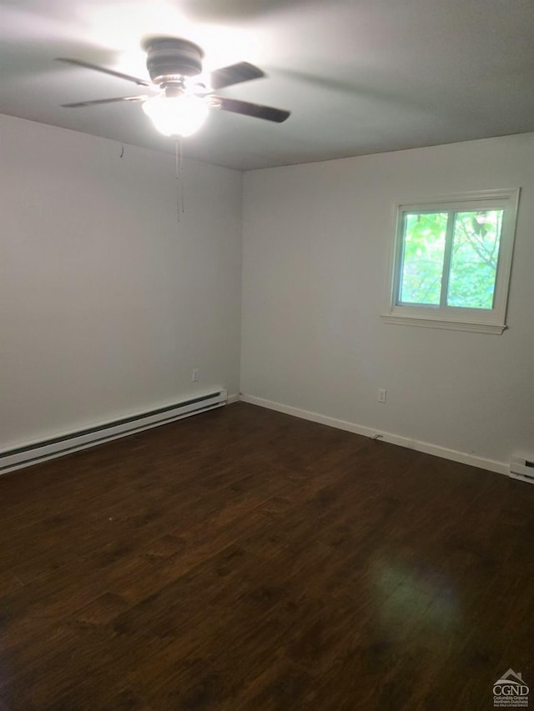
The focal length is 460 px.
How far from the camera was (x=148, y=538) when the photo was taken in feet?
8.41

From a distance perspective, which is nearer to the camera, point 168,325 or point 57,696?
point 57,696

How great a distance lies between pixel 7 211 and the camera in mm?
3094

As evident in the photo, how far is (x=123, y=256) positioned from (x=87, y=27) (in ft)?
7.13

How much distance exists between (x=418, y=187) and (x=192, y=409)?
283 cm

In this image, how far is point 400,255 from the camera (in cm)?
380

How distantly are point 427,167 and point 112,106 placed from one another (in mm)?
2294

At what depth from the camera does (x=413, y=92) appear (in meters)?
2.28

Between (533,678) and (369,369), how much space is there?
2.59 meters

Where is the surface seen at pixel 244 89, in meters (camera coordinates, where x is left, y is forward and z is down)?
(0.11, 2.37, -1.38)

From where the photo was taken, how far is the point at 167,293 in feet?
13.7

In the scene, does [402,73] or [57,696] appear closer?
[57,696]

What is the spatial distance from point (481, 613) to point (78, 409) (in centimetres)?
305

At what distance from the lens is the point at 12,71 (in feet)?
7.18

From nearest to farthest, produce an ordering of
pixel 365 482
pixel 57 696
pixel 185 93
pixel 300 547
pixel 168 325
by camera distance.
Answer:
pixel 57 696 < pixel 185 93 < pixel 300 547 < pixel 365 482 < pixel 168 325

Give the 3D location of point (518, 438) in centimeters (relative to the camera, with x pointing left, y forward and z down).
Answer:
(-185, 336, 61)

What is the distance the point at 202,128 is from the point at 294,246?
161 centimetres

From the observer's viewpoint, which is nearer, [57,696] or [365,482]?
[57,696]

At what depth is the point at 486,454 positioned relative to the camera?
11.5 ft

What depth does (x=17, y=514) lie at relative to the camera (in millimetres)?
2754

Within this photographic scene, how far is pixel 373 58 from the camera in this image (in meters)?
1.92

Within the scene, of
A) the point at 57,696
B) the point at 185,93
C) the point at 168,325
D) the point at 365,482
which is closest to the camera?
the point at 57,696

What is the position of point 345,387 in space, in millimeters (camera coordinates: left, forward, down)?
(-735, 4262, 295)
